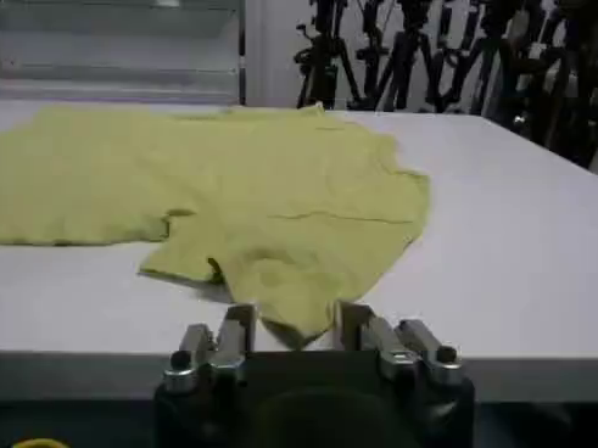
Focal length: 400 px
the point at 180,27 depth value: 1422 mm.
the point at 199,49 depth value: 1174 mm.
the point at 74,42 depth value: 1185 mm.
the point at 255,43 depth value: 1605 mm.
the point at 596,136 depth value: 1409 mm.
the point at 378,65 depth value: 1299 mm.
